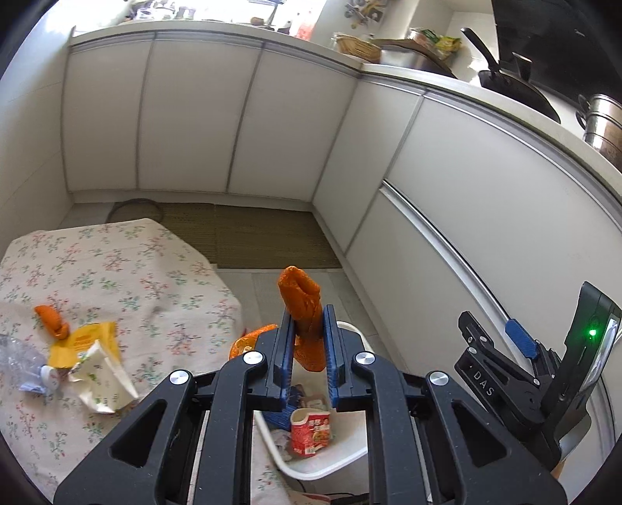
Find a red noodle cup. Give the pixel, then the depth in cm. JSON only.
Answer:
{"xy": [311, 430], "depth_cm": 38.4}

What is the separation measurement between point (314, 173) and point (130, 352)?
0.974 metres

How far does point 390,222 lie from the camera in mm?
665

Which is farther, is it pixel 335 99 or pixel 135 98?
pixel 335 99

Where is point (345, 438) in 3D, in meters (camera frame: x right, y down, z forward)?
(0.073, 0.388, 0.393)

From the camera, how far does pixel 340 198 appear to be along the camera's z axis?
912 millimetres

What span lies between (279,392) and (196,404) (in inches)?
1.13

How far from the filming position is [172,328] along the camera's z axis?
29.8 cm

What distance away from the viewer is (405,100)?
57.0cm

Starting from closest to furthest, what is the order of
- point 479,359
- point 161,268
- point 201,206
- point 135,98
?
point 479,359 → point 161,268 → point 135,98 → point 201,206

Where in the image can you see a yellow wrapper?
[83,342]

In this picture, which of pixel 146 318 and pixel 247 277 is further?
pixel 247 277

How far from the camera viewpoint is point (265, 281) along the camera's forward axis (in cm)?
78.8

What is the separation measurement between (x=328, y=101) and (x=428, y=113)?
450 mm

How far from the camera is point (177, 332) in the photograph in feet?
0.972

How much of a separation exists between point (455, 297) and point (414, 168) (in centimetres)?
34.9

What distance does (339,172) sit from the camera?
91.4 cm

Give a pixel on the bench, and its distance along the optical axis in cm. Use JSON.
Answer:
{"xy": [128, 279], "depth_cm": 32.1}

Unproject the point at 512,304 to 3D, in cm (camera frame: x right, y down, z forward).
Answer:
(38.8, 9.6, 33.3)

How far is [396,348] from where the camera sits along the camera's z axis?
621 millimetres

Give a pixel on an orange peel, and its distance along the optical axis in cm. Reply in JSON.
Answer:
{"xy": [301, 310], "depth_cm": 10.1}

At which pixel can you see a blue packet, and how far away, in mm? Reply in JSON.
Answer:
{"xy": [278, 417], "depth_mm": 412}

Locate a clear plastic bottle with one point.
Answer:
(15,359)
